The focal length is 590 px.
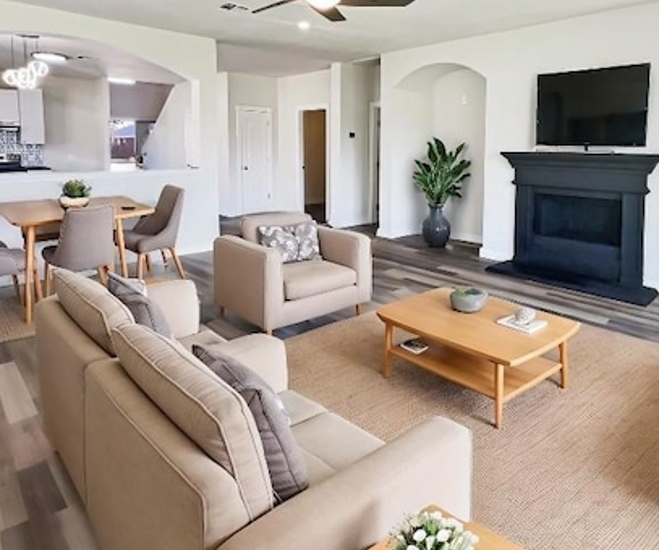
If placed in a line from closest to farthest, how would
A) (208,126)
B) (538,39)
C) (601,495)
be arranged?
(601,495) → (538,39) → (208,126)

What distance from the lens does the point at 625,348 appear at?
4115 mm

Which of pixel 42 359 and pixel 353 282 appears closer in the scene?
pixel 42 359

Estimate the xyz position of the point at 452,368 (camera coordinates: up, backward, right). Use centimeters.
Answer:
(-55, -340, 73)

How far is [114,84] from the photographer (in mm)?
10801

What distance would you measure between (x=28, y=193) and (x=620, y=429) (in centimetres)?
589

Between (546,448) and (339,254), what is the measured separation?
2604 millimetres

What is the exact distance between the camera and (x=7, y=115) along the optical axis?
9872 millimetres

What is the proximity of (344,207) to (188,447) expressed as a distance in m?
8.67

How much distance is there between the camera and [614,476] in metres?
2.54

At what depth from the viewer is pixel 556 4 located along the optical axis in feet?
18.0

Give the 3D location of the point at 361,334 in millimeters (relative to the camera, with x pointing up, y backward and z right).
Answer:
(-461, -4546, 257)

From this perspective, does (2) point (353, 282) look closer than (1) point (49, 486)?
No

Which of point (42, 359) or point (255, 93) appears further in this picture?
point (255, 93)

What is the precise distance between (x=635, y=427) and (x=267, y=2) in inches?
189

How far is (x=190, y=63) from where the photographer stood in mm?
7309

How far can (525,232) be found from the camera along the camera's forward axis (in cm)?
667

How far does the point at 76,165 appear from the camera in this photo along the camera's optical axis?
1041 cm

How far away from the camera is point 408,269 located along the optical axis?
6.89m

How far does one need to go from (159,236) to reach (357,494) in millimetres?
4969

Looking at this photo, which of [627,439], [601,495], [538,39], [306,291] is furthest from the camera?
[538,39]

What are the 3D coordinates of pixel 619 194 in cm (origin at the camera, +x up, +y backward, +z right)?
(80, -574, 290)

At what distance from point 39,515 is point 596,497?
2307mm
